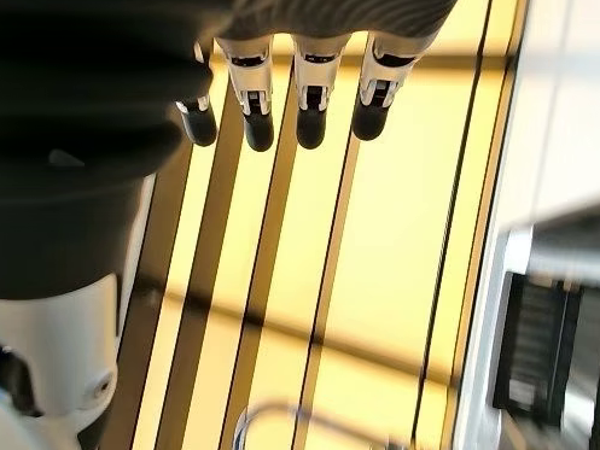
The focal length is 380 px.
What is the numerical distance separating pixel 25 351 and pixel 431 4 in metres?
0.109

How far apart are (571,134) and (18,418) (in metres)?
0.529

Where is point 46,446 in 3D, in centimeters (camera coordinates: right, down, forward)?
(-5.9, 5.1, 8.1)

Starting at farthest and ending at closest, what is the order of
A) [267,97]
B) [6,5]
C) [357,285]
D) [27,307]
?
[357,285], [267,97], [27,307], [6,5]

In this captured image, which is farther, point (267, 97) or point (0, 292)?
point (267, 97)

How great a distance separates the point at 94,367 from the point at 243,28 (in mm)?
84

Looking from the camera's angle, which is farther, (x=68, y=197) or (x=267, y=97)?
(x=267, y=97)

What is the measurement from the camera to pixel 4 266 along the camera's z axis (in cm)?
5.7

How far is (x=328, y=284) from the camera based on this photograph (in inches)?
36.20

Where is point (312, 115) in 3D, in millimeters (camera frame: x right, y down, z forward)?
(5, -50, 176)

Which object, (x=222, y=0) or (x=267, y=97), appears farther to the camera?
(x=267, y=97)

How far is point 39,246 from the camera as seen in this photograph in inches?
2.26

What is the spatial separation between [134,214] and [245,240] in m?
0.924

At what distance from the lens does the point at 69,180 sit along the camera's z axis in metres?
0.054

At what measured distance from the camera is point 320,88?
158 millimetres

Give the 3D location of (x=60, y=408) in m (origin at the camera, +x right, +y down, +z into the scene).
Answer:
(-0.051, 0.040, 0.076)

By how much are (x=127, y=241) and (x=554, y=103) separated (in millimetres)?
575

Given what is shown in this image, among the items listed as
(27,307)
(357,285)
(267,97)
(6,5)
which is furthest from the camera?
(357,285)

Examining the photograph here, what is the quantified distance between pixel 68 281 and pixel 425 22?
9.3 centimetres

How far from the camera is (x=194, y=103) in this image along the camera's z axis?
154 mm

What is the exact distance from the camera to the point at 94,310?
0.070 meters

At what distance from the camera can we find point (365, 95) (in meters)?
0.156

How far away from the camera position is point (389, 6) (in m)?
0.086
